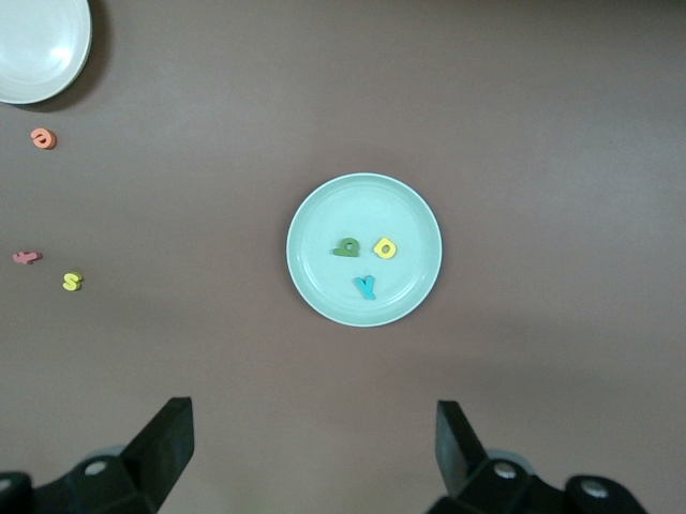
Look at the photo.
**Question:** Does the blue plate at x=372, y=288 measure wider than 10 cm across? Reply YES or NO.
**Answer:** YES.

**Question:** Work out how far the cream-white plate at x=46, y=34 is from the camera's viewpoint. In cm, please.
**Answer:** ~52.0 cm.

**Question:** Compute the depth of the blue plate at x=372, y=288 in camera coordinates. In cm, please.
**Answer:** ~55.6 cm.

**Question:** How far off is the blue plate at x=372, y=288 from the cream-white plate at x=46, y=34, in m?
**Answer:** ~0.527 m.

